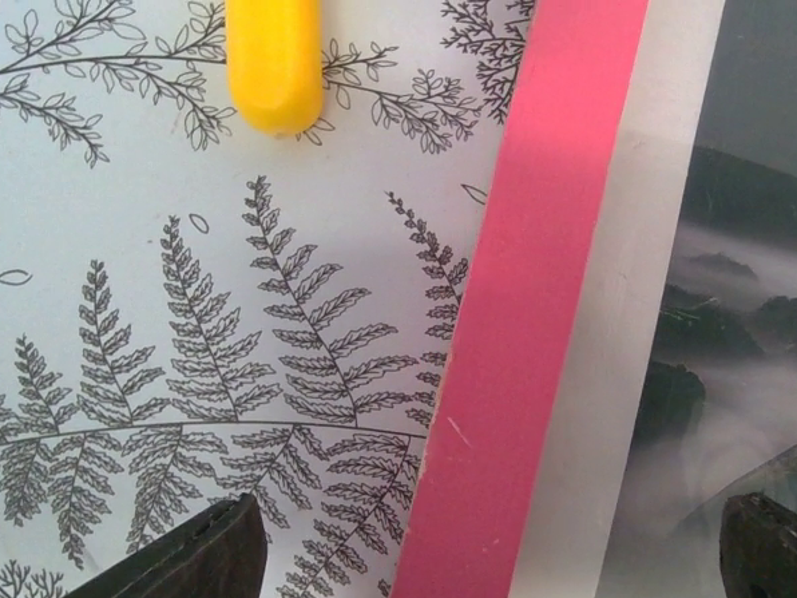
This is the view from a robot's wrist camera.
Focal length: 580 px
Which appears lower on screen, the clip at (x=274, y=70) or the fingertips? the fingertips
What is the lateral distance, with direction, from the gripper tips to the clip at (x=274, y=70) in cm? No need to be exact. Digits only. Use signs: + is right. -4
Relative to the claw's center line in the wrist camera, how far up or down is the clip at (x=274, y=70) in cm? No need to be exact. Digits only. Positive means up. +7
